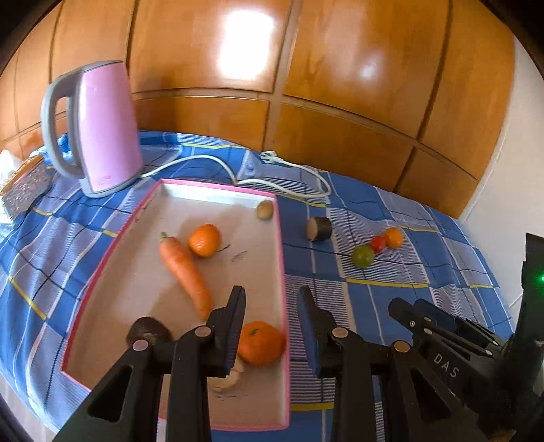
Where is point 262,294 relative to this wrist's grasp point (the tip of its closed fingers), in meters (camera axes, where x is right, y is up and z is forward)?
(-0.007, -0.026, 0.084)

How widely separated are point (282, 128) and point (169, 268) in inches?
15.37

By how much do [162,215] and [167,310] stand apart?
0.15 metres

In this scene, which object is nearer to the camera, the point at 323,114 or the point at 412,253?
the point at 412,253

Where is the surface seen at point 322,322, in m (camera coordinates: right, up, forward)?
(0.023, -0.038, 0.084)

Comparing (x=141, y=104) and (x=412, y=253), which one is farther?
(x=141, y=104)

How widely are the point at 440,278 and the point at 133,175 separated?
59.5cm

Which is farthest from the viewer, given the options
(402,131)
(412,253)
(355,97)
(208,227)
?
(402,131)

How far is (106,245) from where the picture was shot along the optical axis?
21.5cm

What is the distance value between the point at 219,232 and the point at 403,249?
0.31 metres

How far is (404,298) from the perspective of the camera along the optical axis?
0.24 meters

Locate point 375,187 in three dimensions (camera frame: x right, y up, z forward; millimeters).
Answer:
(271, 128, 480)

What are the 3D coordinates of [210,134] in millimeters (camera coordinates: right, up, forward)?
(-141, 243, 438)

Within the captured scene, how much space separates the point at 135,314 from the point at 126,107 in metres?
0.33

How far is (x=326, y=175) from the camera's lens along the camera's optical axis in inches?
18.16

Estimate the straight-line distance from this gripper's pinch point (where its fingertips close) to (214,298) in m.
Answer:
0.09

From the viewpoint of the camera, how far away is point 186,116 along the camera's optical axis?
40.4cm

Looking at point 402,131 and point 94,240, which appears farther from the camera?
point 402,131

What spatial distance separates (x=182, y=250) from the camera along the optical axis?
0.669ft

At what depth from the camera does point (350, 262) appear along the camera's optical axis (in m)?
0.28

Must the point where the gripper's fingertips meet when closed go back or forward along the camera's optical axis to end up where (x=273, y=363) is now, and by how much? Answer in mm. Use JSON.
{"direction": "forward", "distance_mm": 29}

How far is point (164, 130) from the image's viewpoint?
0.42 metres

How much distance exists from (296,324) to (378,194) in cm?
39.6

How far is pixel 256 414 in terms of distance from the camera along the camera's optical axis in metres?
0.12

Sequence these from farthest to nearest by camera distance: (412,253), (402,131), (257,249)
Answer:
(402,131) > (412,253) > (257,249)

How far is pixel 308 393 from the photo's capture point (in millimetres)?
144

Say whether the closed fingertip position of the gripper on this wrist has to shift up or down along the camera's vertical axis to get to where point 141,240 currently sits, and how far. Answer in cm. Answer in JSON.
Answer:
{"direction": "up", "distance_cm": 3.0}
